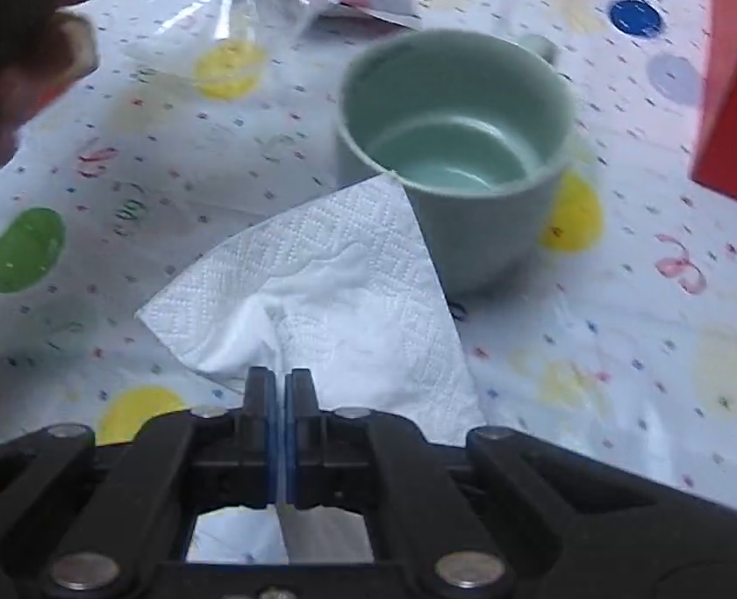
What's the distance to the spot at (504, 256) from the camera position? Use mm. about 232 mm
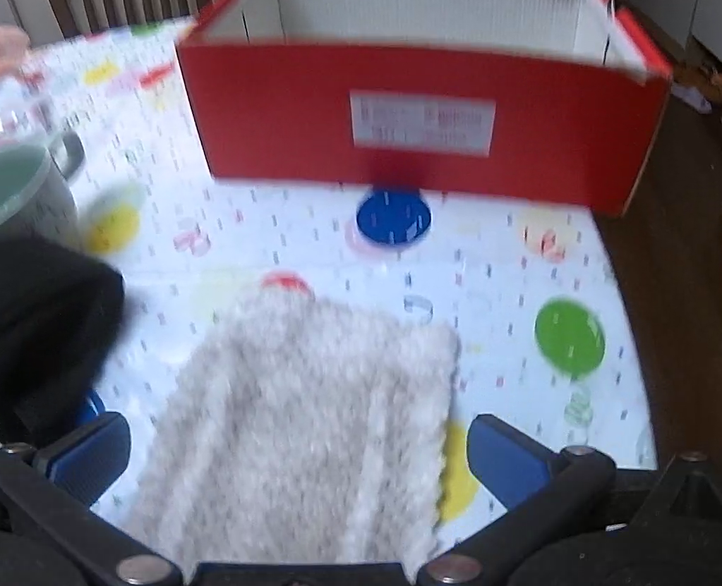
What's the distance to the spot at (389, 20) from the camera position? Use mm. about 433 mm
